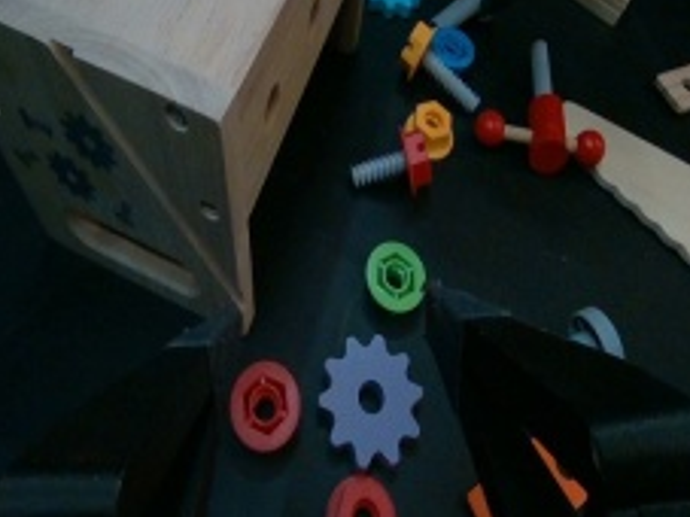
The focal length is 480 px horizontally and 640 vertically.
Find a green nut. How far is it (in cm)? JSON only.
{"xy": [393, 272], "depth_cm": 27.1}
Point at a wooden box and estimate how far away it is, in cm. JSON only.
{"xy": [141, 38], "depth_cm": 16.0}
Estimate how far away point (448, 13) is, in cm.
35.6
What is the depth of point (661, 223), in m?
0.302
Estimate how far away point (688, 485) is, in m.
0.064
